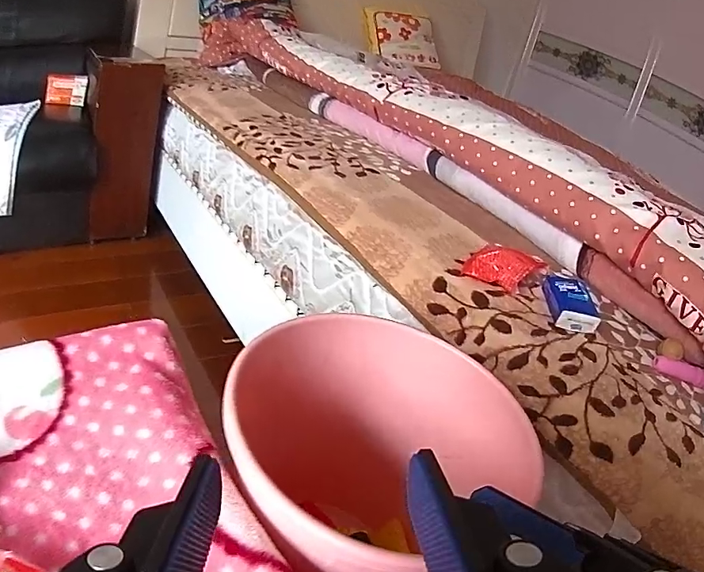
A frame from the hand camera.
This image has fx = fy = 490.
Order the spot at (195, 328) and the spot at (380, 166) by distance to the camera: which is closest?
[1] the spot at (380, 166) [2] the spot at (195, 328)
[1]
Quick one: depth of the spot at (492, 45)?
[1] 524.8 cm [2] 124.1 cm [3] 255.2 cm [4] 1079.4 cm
[3]
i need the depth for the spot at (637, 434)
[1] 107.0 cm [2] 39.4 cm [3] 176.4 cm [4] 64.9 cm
[2]
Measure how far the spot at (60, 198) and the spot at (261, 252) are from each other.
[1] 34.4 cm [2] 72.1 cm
[2]
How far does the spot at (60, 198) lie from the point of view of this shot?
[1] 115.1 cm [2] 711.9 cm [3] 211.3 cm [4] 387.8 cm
[1]
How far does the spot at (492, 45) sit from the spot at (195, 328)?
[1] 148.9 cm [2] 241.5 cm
[2]
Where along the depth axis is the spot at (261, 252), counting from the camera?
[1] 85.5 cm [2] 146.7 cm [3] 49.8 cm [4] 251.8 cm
[1]
